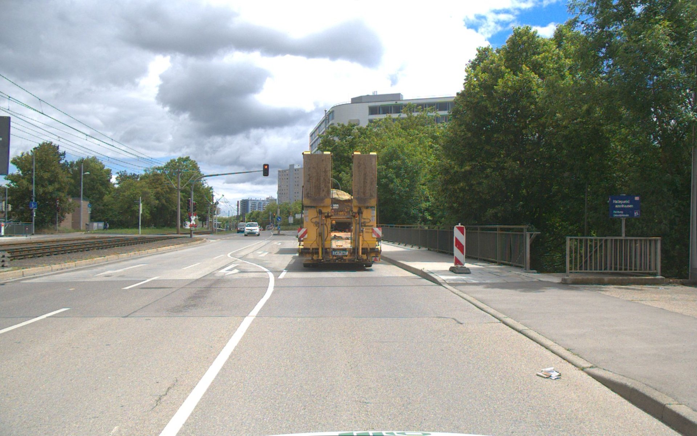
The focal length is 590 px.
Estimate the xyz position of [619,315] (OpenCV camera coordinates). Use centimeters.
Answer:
(412, 149, 912)

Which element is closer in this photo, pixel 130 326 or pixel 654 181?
pixel 130 326

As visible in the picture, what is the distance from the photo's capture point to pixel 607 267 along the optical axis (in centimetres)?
1424

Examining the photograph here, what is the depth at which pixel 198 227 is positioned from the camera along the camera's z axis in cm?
5216

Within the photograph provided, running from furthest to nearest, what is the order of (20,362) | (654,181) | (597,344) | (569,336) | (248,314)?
(654,181) > (248,314) > (569,336) > (597,344) > (20,362)

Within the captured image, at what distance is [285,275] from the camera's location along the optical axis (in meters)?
16.6

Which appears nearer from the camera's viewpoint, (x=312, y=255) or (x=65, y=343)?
(x=65, y=343)

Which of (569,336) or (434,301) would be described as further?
(434,301)

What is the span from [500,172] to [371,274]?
1003cm

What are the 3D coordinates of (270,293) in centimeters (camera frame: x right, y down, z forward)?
(-174, 158, 1225)

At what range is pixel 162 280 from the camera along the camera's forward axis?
1522 centimetres

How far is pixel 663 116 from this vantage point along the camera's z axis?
15.5m

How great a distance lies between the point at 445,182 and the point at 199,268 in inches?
382

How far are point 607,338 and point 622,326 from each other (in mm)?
1004

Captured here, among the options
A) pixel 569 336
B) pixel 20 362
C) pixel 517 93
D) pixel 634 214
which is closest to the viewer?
pixel 20 362

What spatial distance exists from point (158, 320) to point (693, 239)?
514 inches

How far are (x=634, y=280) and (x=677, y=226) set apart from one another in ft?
7.65

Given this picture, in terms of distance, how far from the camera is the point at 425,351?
698cm

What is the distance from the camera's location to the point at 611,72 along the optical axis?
47.6ft

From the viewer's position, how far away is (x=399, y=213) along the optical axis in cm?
5419

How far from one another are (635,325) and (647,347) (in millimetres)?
1609

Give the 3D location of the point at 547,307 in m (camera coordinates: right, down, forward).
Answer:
(3.30, 1.51, 9.98)

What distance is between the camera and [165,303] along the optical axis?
35.5 ft
